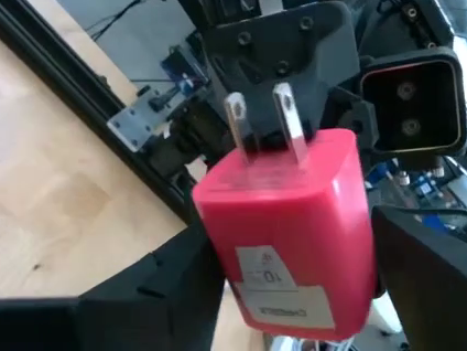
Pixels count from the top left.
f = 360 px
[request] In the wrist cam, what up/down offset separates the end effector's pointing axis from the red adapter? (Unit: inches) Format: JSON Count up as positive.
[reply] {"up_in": 1}
